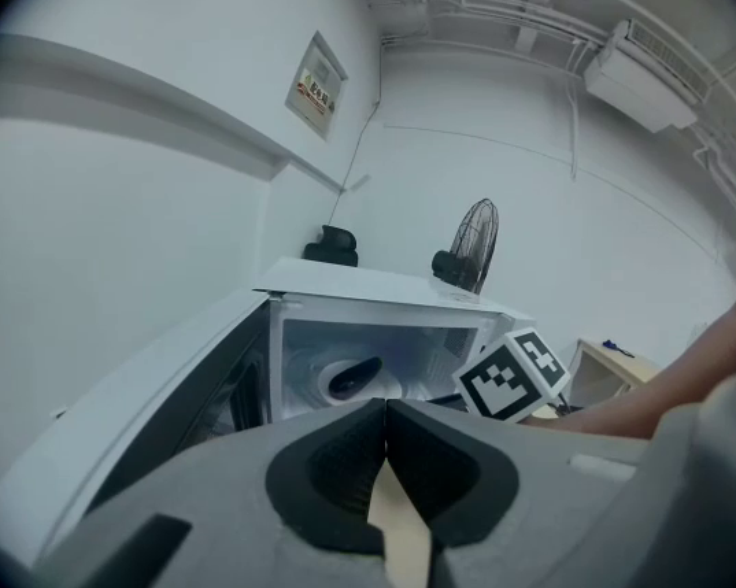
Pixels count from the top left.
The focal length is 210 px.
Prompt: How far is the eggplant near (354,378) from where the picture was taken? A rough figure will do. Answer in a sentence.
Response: The eggplant near (354,378) is at a depth of 0.35 metres.

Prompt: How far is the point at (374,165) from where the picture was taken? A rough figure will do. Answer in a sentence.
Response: The point at (374,165) is at a depth of 1.56 metres.

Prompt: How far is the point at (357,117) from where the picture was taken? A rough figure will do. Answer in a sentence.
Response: The point at (357,117) is at a depth of 1.35 metres.

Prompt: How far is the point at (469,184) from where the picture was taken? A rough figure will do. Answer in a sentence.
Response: The point at (469,184) is at a depth of 1.38 metres.

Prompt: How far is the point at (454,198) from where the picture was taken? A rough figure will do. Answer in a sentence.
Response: The point at (454,198) is at a depth of 1.43 metres.

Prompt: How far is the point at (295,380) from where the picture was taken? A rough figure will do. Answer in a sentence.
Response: The point at (295,380) is at a depth of 0.36 metres.

